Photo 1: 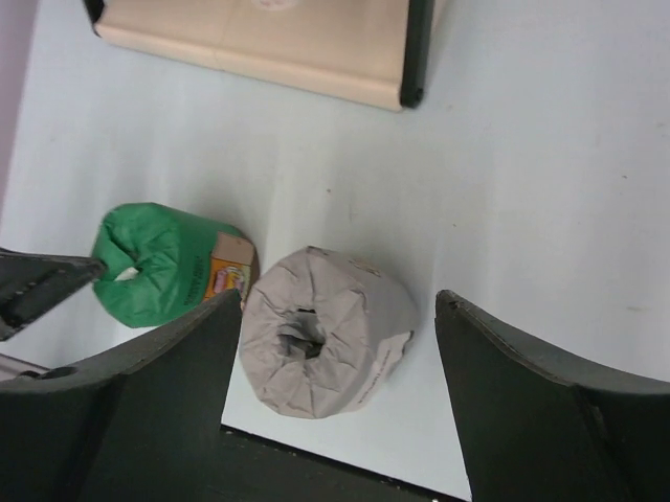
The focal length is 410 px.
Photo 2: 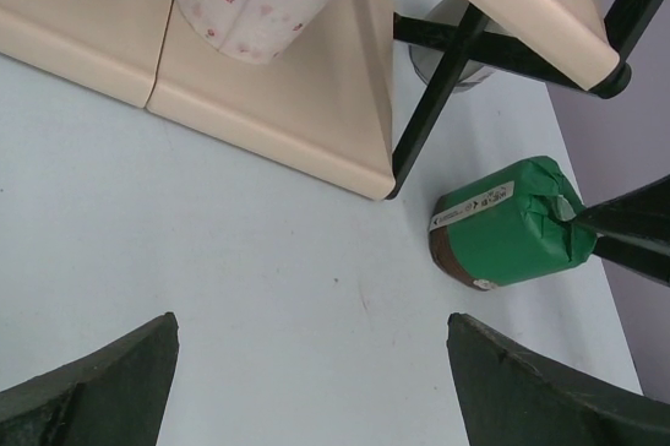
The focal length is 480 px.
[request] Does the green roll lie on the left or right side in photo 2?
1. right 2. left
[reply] 1.
